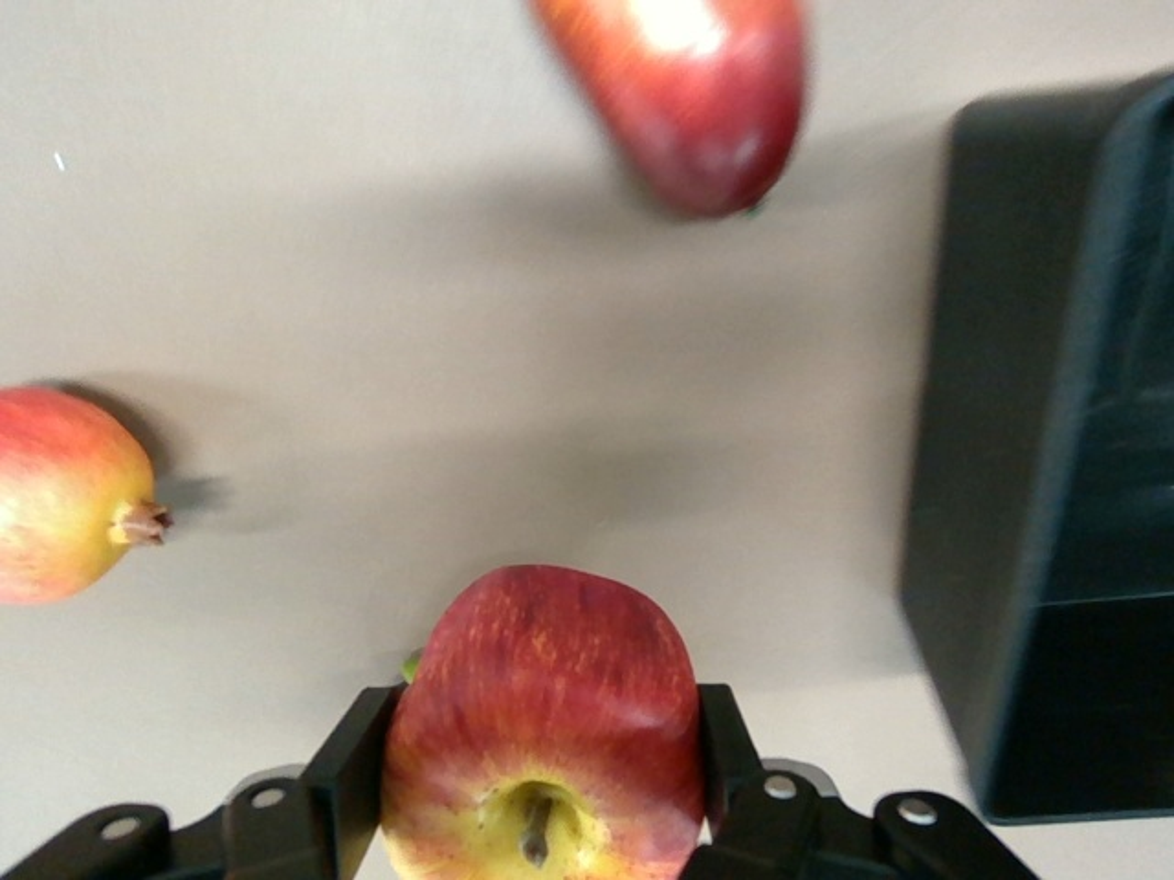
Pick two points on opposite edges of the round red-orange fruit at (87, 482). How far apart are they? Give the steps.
Physical size ≈ 6.9 cm
Edge pixels: (87, 400), (87, 587)
Size in the image = 587 − 400 = 187 px
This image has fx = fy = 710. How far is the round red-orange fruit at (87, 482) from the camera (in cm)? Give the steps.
Depth = focal length × physical size / size in the image = 710 × 6.9 / 187 = 26.2 cm
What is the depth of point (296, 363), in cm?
27.3
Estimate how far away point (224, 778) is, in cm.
38.9
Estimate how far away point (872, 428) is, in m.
0.286
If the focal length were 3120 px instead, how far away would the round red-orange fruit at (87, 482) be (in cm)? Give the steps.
Depth = focal length × physical size / size in the image = 3120 × 6.9 / 187 = 115.1 cm
